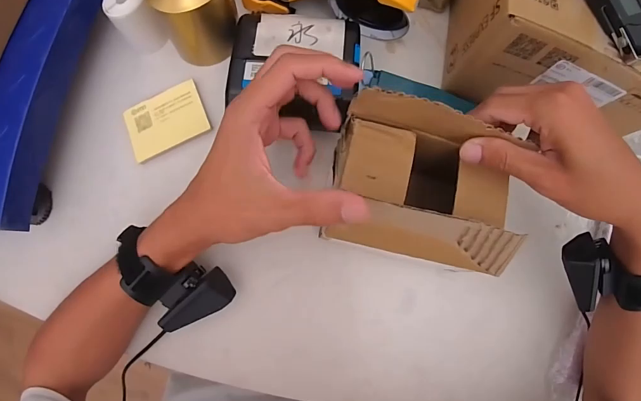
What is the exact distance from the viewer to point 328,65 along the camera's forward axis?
217mm

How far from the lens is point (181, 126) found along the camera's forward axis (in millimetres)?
335

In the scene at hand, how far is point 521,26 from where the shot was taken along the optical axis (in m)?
0.217

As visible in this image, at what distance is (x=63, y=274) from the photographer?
1.103 ft

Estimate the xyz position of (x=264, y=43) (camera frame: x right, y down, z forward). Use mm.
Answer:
(-47, -131, 305)

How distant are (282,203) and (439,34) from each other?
278 millimetres

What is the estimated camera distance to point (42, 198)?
0.318 meters

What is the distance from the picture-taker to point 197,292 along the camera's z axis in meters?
0.286

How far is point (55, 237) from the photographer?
13.08 inches

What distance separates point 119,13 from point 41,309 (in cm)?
31.8

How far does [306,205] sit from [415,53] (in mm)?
242

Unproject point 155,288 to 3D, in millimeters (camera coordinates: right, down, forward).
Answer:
(-125, 67, 271)

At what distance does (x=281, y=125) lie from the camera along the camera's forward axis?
0.281m

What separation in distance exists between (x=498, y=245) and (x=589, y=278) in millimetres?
96

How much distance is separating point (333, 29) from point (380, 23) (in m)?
0.071

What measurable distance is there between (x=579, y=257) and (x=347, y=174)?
18.5cm

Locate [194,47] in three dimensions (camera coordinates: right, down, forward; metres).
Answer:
(-0.118, -0.144, 0.334)

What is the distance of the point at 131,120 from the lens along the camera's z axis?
13.17 inches
